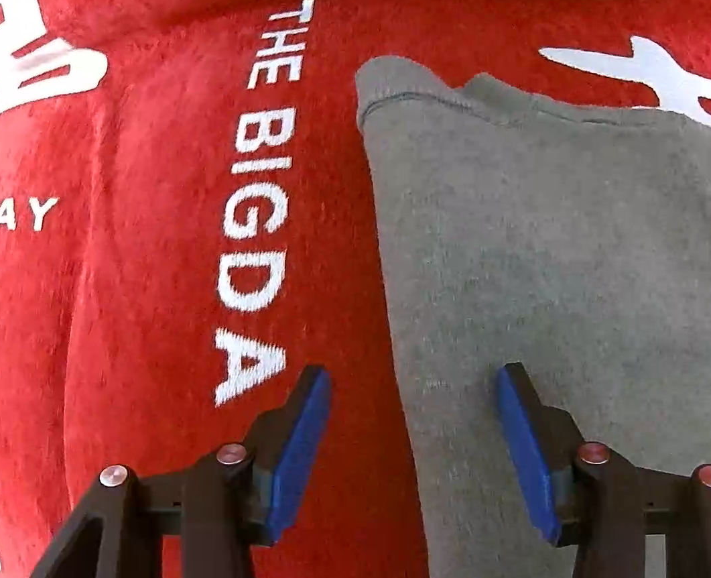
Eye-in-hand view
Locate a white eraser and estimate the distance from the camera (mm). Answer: no white eraser visible
